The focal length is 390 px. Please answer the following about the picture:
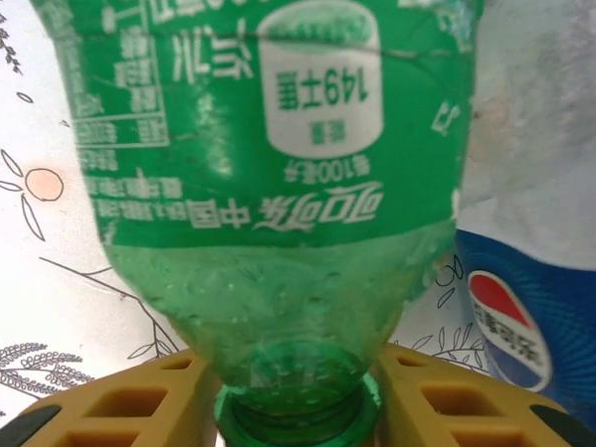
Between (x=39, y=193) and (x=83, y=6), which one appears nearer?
(x=83, y=6)

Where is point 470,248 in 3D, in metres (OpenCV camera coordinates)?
(0.044, 0.006, 0.100)

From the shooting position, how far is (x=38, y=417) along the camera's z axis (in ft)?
0.198

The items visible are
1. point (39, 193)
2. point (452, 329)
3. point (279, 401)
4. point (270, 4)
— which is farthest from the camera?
point (452, 329)

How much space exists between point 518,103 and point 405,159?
0.066 metres

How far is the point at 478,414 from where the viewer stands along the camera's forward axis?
7.0 cm

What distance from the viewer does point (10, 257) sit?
9.5 centimetres

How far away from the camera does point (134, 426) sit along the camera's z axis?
0.059m

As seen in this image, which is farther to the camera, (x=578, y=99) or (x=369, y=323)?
(x=578, y=99)

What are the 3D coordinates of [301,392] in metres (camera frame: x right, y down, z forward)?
(0.001, 0.028, 0.065)

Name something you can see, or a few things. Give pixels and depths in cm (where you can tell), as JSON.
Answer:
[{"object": "blue-labelled bottle", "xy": [509, 321]}, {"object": "green bottle", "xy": [271, 183], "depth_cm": 5.1}]

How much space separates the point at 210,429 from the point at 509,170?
3.85 inches

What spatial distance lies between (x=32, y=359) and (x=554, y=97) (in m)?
0.153

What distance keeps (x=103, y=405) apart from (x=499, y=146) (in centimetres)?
10.7

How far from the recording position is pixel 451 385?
0.235ft

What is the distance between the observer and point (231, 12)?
45 mm

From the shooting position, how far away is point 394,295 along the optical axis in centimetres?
6.3

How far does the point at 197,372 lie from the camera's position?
76 millimetres
